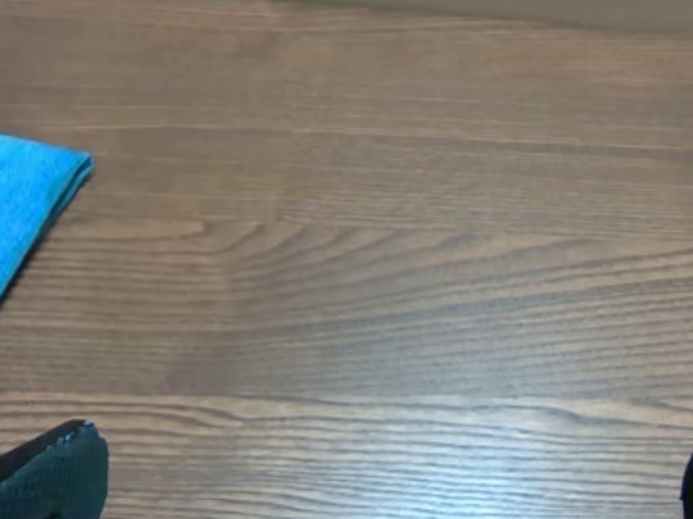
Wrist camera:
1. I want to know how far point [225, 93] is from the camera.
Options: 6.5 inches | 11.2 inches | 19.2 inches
19.2 inches
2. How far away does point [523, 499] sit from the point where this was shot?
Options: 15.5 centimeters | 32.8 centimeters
32.8 centimeters
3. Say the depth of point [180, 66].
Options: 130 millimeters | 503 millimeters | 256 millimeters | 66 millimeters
503 millimeters
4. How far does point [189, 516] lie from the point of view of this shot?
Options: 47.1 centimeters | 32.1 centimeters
32.1 centimeters
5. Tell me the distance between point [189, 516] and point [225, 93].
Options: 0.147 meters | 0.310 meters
0.310 meters
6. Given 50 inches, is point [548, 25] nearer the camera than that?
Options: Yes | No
Yes
